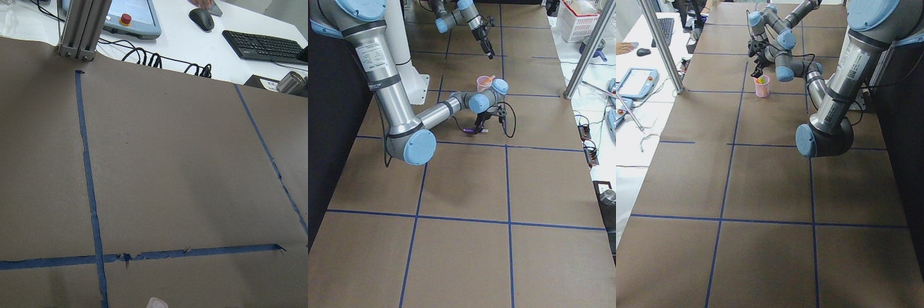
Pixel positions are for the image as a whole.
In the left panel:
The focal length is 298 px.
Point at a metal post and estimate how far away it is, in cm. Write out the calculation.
Pixel: (79, 28)
Opposite edges: (65, 22), (100, 32)
Size in the image = sqrt((100 - 65)^2 + (32 - 22)^2) = 36 px
Real size ≈ 6.4 cm
Depth = focal length * real size / size in the image = 298 * 6.4 / 36 = 53.0 cm
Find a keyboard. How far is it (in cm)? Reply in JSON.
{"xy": [264, 44], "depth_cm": 114.0}
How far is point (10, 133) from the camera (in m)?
0.426
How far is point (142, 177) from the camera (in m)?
0.467
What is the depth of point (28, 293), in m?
0.323
